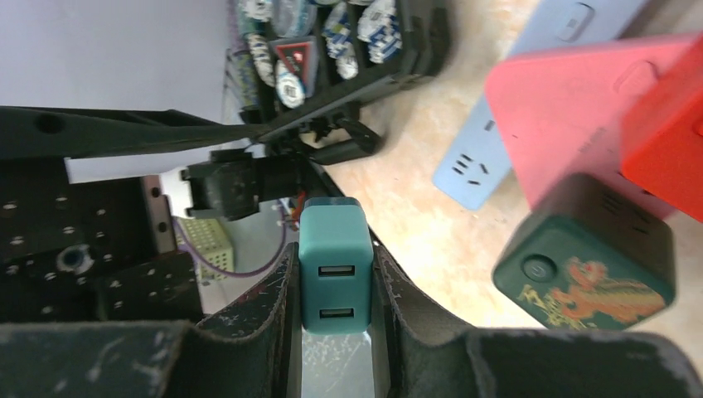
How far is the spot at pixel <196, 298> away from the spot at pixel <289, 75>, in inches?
10.4
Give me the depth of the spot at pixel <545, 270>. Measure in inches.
6.3
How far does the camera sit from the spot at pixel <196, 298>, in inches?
8.2
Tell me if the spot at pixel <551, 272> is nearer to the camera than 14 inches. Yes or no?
yes
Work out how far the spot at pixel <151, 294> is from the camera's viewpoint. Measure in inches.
7.3
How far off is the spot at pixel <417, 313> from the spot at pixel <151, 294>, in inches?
6.3
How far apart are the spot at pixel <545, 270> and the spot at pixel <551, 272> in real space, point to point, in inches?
0.1
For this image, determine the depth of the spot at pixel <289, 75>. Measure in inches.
15.2
